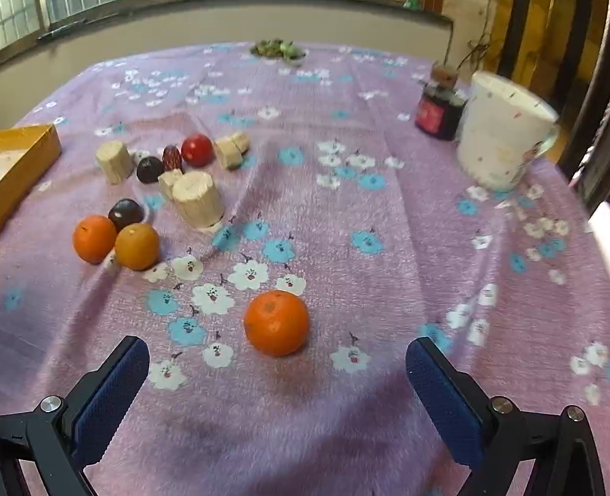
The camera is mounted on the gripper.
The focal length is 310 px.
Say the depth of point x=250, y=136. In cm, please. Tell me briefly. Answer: Point x=250, y=136 is at a depth of 30.0 centimeters.
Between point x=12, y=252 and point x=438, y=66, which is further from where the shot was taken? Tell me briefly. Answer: Of the two, point x=438, y=66 and point x=12, y=252, the farther is point x=438, y=66.
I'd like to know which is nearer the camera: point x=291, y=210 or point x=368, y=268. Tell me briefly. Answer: Between point x=291, y=210 and point x=368, y=268, the one closer to the camera is point x=368, y=268.
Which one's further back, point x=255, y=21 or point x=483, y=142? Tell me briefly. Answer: Comparing how far point x=255, y=21 and point x=483, y=142 are from the camera, the farther is point x=255, y=21.
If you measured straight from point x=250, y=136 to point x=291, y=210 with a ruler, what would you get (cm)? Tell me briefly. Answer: The segment joining point x=250, y=136 and point x=291, y=210 has a length of 11.6 centimeters.
